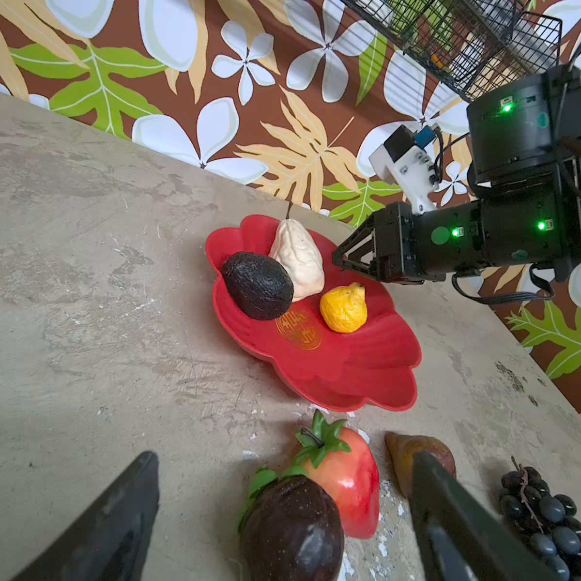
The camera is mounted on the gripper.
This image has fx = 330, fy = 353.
Prompt: What side-to-side motion aligns the claw with the small yellow fruit @ (x=343, y=307)?
Response: 2.8in to the right.

Prompt: From the tips of the fingers, how far forward along the approach axis is the small yellow fruit @ (x=343, y=307)?
Response: 10.5in.

Prompt: am i left of the dark avocado @ (x=259, y=285)
Response: No.

Prompt: lateral offset of the brownish fruit @ (x=398, y=440) from the gripper fingers?
Response: 4.2in to the right.

Prompt: How far apart sideways are the gripper tips and the red fruit bowl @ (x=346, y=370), and in what direction?
Response: 2.8in to the right.

